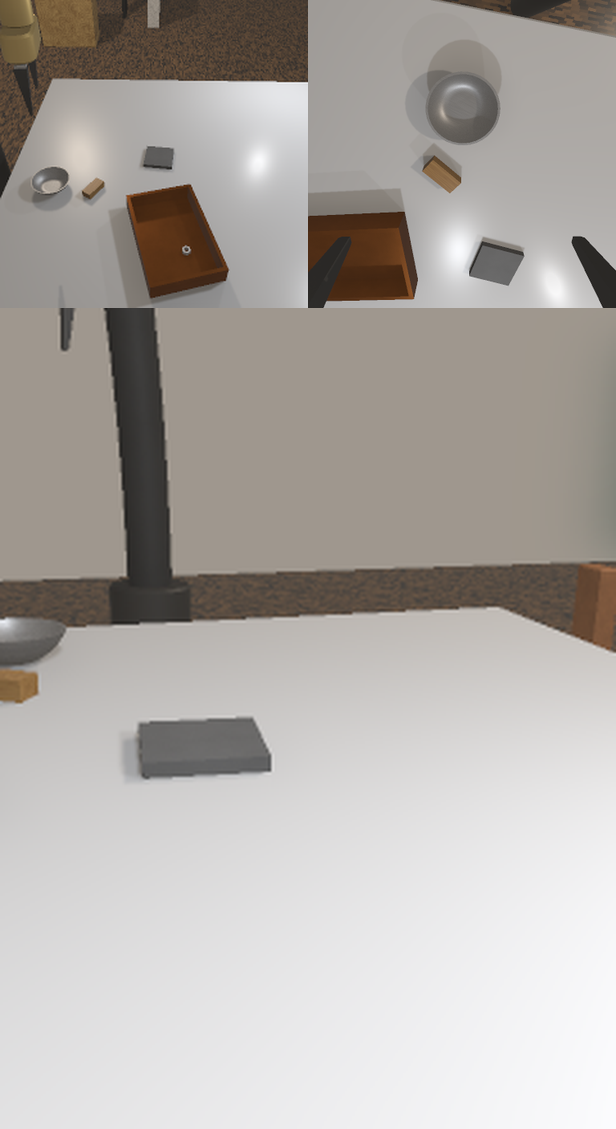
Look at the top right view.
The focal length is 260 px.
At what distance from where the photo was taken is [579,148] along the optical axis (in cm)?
36.7

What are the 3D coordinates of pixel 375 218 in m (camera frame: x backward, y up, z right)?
(-0.405, -0.103, -0.137)

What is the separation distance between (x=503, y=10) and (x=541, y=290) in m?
0.833

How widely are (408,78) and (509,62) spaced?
0.430 ft

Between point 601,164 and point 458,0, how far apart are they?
0.746 meters

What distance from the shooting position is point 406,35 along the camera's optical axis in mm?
312

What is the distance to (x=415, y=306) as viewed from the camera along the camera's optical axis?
1.665ft

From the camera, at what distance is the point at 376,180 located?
0.395m

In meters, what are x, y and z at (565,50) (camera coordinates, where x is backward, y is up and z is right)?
(-0.316, 0.126, 0.126)

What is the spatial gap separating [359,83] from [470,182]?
210 millimetres

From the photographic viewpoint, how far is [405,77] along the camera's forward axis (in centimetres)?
33.2

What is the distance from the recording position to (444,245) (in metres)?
0.443

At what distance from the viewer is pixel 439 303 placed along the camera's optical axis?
503 mm

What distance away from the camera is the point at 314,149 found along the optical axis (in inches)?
14.80

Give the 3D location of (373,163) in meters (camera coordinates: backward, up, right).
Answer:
(-0.383, -0.014, -0.133)

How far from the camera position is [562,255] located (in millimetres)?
446
